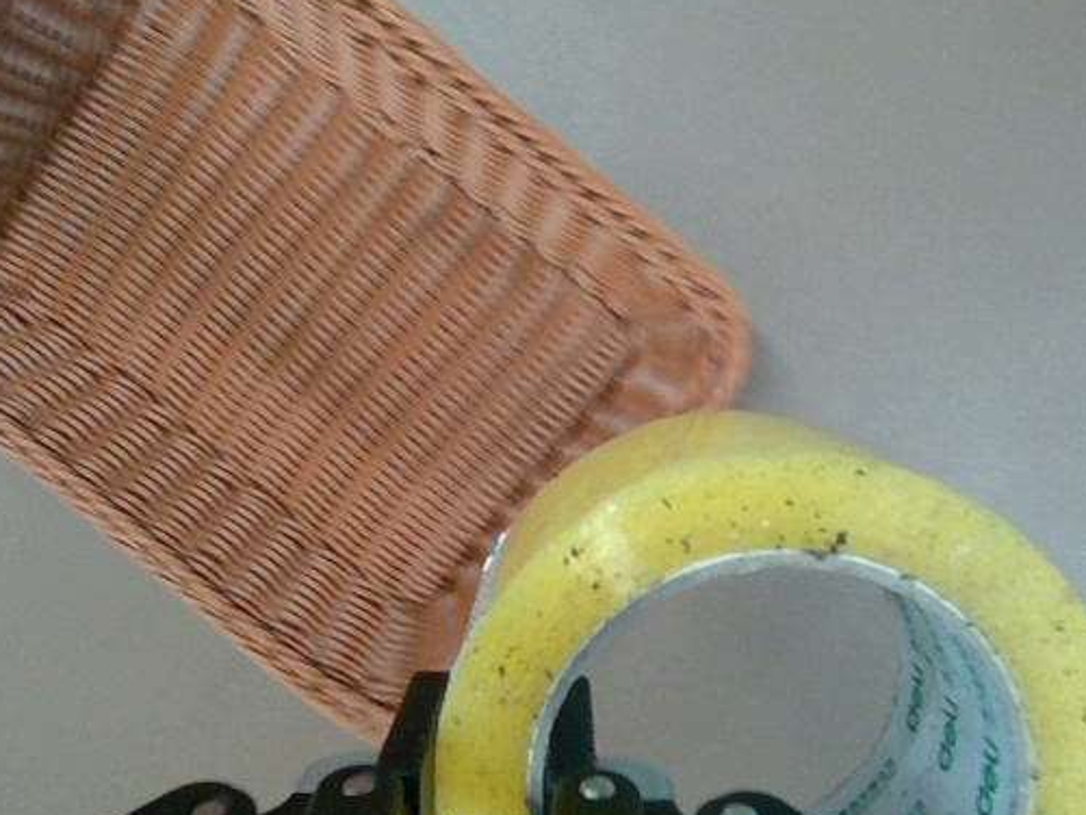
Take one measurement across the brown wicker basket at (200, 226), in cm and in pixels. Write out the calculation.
Actual span ≈ 24.5 cm
Edges: (70, 501), (442, 46)
Span in the image = √((442 - 70)² + (501 - 46)²) = 588 px
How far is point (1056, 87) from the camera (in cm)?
35.4
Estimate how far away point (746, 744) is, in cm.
41.4
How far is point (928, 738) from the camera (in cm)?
16.2
